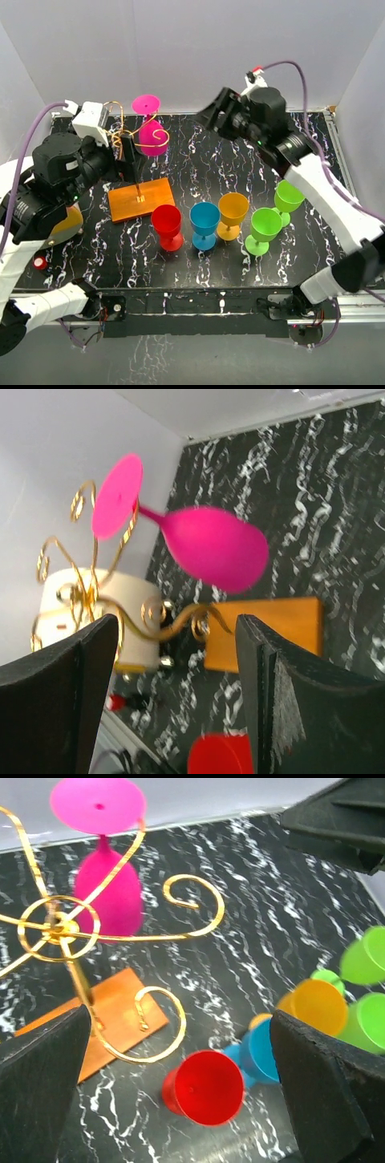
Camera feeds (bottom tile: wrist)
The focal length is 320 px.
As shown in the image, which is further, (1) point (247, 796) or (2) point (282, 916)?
(1) point (247, 796)

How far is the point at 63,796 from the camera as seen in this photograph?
0.252 m

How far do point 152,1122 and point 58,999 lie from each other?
0.822 feet

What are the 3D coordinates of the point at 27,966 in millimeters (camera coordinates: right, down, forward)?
(-286, -8, 531)

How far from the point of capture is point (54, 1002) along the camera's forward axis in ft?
1.696

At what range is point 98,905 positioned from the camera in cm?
32.1

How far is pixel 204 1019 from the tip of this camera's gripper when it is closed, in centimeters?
42.0

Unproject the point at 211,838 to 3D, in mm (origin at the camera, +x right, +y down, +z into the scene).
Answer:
(47, -314, 749)

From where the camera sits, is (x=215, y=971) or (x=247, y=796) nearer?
(x=215, y=971)

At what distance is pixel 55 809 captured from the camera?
0.806 ft

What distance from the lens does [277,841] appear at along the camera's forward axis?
79.0 cm

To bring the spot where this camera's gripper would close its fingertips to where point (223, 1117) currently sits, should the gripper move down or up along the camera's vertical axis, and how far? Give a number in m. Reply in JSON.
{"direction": "down", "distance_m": 0.149}

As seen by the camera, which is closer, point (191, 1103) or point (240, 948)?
point (191, 1103)

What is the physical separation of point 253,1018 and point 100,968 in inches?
11.56

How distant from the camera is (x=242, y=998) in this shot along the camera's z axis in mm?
596

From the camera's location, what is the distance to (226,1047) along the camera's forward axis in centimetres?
55.0

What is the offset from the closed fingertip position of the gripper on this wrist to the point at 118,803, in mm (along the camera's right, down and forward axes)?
(-55, -161, 112)

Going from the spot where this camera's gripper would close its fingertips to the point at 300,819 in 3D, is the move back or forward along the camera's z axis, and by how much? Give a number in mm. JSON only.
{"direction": "forward", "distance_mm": 81}

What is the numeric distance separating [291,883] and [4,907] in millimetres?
611

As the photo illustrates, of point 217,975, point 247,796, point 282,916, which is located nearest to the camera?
point 217,975

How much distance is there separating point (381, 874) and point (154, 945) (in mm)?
605

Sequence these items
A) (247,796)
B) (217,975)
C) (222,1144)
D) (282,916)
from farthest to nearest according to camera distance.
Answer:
(247,796) > (282,916) > (217,975) > (222,1144)

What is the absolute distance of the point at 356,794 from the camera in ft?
0.708

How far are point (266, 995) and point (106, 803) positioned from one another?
0.451 m

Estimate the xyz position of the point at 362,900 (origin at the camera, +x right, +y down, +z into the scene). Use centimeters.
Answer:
(41.2, -17.0, 77.1)

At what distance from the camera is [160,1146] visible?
1.531ft

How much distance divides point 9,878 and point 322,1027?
61.6 cm
